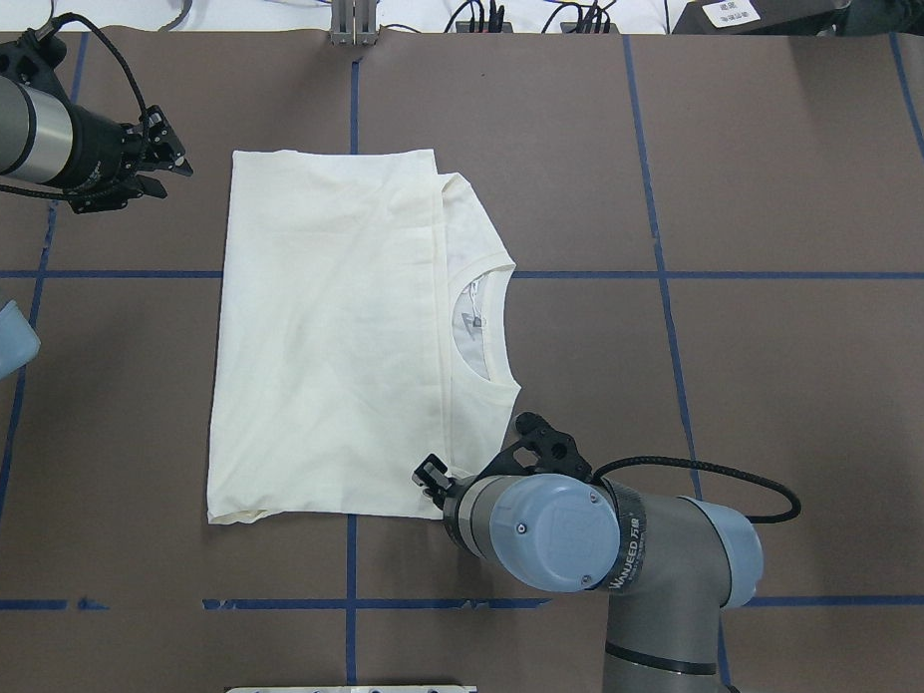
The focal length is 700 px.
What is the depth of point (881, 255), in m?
0.917
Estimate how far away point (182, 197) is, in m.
0.936
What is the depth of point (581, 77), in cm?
102.1
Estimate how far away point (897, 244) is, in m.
0.929
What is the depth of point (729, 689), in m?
0.493
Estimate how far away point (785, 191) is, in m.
0.947
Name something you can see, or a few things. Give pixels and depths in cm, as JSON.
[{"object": "grey aluminium frame post", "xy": [353, 22], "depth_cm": 99.4}]
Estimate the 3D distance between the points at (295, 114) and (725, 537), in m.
0.772
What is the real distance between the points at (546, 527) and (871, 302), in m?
0.708
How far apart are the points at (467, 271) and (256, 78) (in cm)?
43.2
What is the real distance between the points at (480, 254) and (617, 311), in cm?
18.8
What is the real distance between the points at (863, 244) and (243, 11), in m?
1.018
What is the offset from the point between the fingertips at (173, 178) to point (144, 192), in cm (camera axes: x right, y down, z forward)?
-2.4, 2.2, -2.8
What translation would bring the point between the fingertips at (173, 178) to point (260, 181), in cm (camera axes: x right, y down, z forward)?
6.9, -3.9, 16.5
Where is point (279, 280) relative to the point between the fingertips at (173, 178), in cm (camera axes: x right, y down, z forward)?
9.9, 9.7, 12.5
